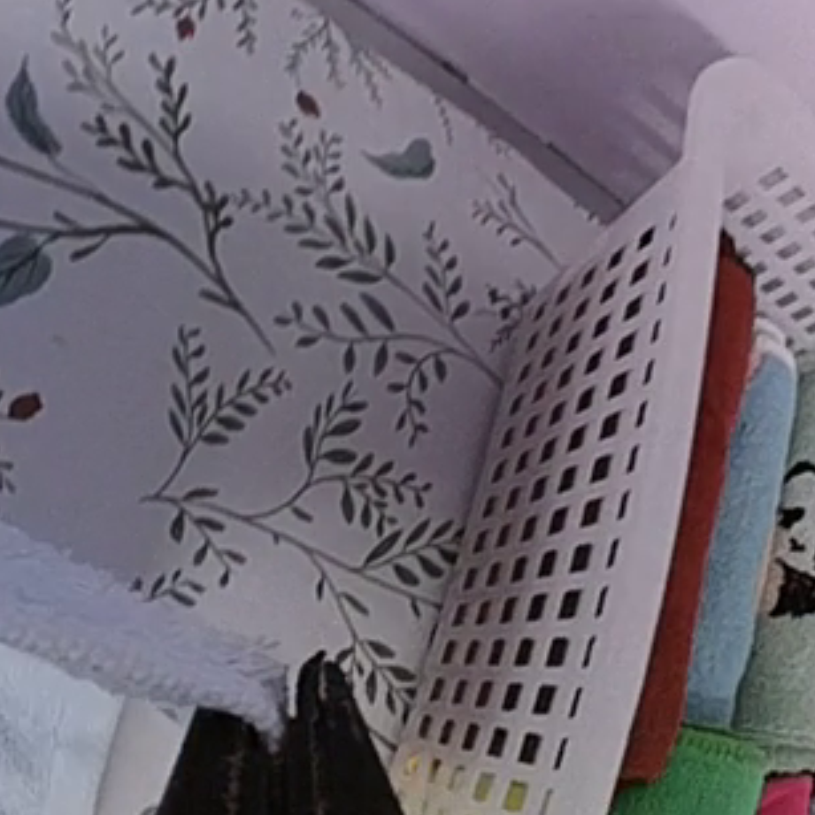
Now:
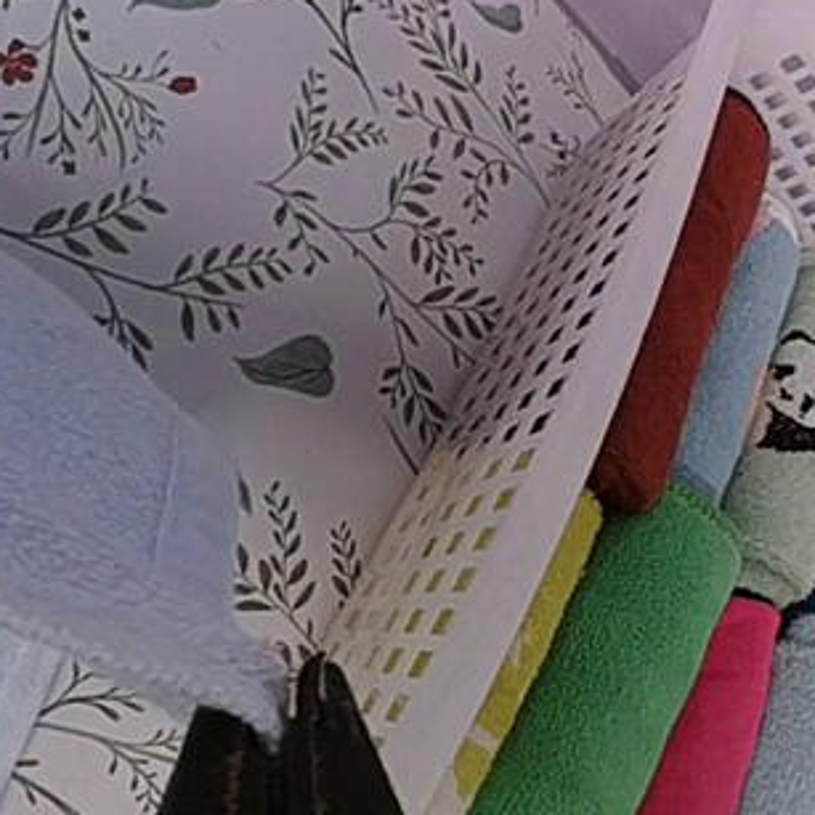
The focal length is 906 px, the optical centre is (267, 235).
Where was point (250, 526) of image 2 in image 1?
out of view
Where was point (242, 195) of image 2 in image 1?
[127, 520]
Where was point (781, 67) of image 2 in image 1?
[760, 184]
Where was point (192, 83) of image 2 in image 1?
[35, 400]
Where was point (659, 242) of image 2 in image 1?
[643, 603]
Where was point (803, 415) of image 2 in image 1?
out of view
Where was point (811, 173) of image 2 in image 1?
[801, 281]
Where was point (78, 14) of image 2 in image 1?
out of view
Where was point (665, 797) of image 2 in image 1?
out of view
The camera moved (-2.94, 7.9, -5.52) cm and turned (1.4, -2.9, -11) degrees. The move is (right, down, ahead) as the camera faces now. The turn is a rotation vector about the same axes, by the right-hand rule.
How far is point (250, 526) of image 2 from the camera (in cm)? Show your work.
In image 1: out of view, so can't triangulate
Depth ~ 24.3 cm
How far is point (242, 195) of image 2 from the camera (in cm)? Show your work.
In image 1: (127, 520)
Lens distortion: too large to triangulate
Depth ~ 26.4 cm
